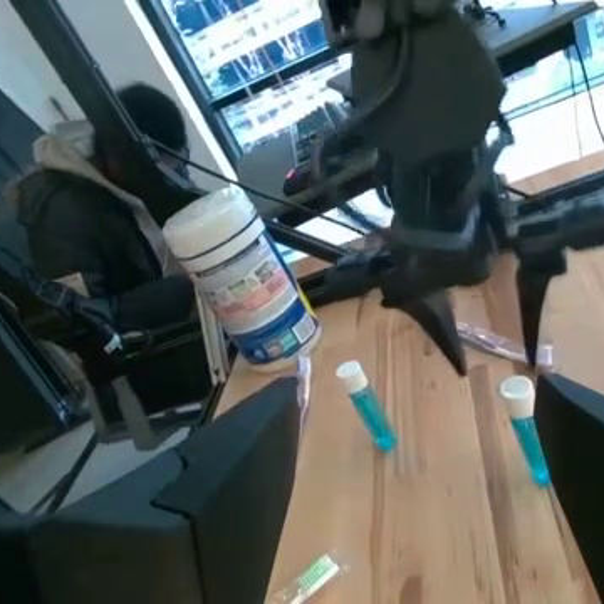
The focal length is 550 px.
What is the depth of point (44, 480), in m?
2.286
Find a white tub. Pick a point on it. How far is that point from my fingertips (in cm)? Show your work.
Where the fingertips would meet: at (428, 393), depth ≈ 10.9 cm
White tub: at (240, 277), depth ≈ 61.4 cm
Forward = object depth - fingertip depth = 61.4 - 10.9 = 50.5 cm
Right of the fingertips ≈ -16.2 cm
Down from the fingertips ≈ -4.5 cm
Straight-line distance = √(forward² + right² + down²) = √(50.5² + (-16.2)² + (-4.5)²) = 53.2 cm
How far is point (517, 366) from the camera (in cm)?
52.3
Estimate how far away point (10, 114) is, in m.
2.799
